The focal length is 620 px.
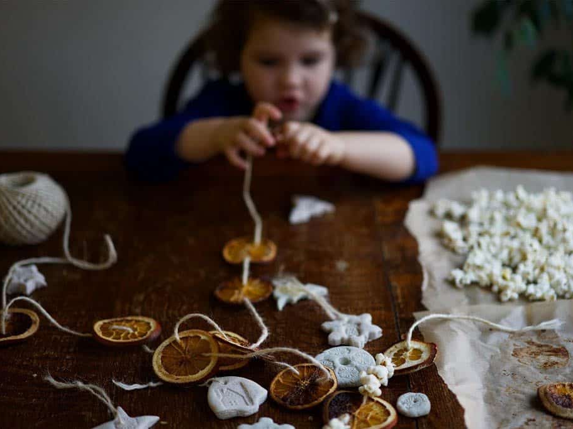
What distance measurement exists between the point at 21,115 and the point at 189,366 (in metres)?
1.65

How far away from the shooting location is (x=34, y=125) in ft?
6.73

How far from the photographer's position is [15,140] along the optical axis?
6.78 ft

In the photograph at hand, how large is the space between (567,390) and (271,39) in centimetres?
84

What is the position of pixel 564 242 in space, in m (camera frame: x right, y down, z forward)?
(0.36, 0.04, 0.80)

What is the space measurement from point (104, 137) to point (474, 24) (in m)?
1.22

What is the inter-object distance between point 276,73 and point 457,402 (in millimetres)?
795

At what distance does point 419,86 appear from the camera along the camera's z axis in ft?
6.51

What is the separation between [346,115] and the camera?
1332 mm

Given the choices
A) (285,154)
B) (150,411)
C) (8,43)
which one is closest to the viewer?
(150,411)

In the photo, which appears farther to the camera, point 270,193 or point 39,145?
point 39,145

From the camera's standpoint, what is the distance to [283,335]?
689 mm

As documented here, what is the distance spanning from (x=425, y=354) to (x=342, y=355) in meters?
0.08

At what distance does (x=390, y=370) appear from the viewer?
60 centimetres

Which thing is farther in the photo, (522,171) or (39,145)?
(39,145)

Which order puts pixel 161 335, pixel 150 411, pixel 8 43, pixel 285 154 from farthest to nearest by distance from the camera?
pixel 8 43 > pixel 285 154 > pixel 161 335 > pixel 150 411

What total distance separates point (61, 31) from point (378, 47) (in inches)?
39.3

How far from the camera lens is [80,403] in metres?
0.60

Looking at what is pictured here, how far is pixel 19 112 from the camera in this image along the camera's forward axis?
202cm

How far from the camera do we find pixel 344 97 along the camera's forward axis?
1.36 metres

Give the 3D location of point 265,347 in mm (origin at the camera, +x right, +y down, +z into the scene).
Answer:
(-23, 143, 668)

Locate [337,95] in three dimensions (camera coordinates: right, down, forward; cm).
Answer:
(11, -26, 136)
